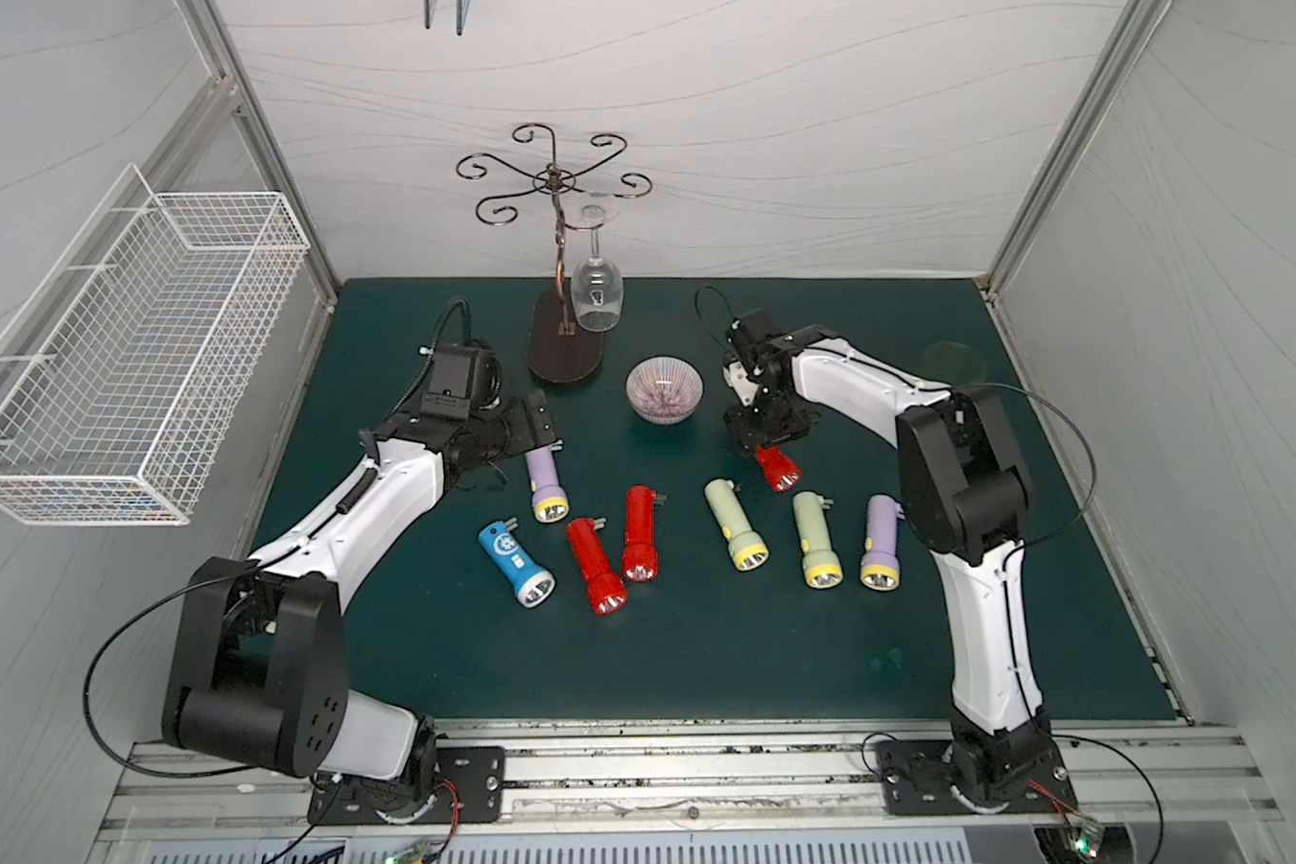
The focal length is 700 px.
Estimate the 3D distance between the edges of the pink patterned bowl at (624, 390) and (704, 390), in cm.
12.1
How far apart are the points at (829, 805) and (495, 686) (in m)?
0.387
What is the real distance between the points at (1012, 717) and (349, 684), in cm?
57.8
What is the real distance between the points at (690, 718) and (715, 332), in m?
0.591
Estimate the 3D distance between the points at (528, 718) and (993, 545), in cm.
55.0
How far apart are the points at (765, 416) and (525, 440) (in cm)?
30.4
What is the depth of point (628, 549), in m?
0.896
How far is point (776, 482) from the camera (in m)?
0.977
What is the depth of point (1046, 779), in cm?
75.1
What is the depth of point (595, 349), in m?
1.129
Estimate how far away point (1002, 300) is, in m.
1.284
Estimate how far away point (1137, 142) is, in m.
0.935
